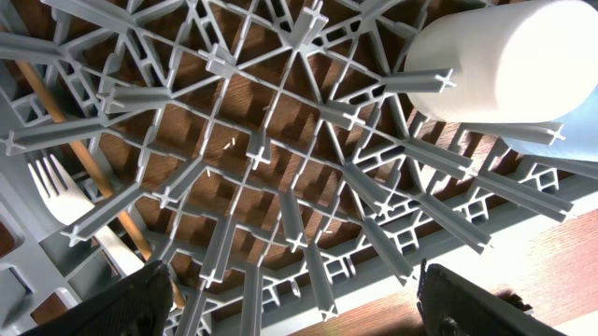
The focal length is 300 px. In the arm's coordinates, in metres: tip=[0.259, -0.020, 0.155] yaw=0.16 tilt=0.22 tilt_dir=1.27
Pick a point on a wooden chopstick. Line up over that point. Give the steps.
Wooden chopstick: at (84, 153)
Where the gripper would land: (278, 164)
Offset right in the image: about -0.139 m
Offset up in the image: about 0.016 m
Image right, in the arm's axes = (cos(yaw), sin(yaw)) = (cos(0.16), sin(0.16)) = (0.987, 0.159)
Image up, in the arm's axes = (-sin(yaw), cos(yaw)) = (-0.159, 0.987)
Move = offset right * image right + offset up * image up = -0.139 * (0.987, 0.159) + 0.016 * (-0.159, 0.987) = (-0.140, -0.006) m
Target = tip + move = (0.259, -0.020) + (-0.140, -0.006) = (0.119, -0.026) m
Length of the move = sqrt((-0.140)^2 + (-0.006)^2) = 0.140 m
Lined up to begin with (within 0.02 m)? 0.140 >= 0.02, so no
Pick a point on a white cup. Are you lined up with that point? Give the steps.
White cup: at (494, 61)
Where the gripper would land: (278, 164)
Offset right in the image: about 0.100 m
Offset up in the image: about 0.072 m
Image right, in the arm's axes = (cos(yaw), sin(yaw)) = (cos(0.16), sin(0.16)) = (0.987, 0.159)
Image up, in the arm's axes = (-sin(yaw), cos(yaw)) = (-0.159, 0.987)
Move = offset right * image right + offset up * image up = 0.100 * (0.987, 0.159) + 0.072 * (-0.159, 0.987) = (0.087, 0.087) m
Target = tip + move = (0.259, -0.020) + (0.087, 0.087) = (0.346, 0.067) m
Length of the move = sqrt(0.087^2 + 0.087^2) = 0.123 m
Lined up (within 0.02 m)? 0.123 >= 0.02, so no
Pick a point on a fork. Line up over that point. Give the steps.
Fork: at (60, 190)
Where the gripper would land: (278, 164)
Offset right in the image: about -0.144 m
Offset up in the image: about -0.004 m
Image right, in the arm's axes = (cos(yaw), sin(yaw)) = (cos(0.16), sin(0.16)) = (0.987, 0.159)
Image up, in the arm's axes = (-sin(yaw), cos(yaw)) = (-0.159, 0.987)
Move = offset right * image right + offset up * image up = -0.144 * (0.987, 0.159) + (-0.004) * (-0.159, 0.987) = (-0.141, -0.027) m
Target = tip + move = (0.259, -0.020) + (-0.141, -0.027) = (0.118, -0.047) m
Length of the move = sqrt((-0.141)^2 + (-0.027)^2) = 0.144 m
Lined up to begin with (within 0.02 m)? 0.144 >= 0.02, so no
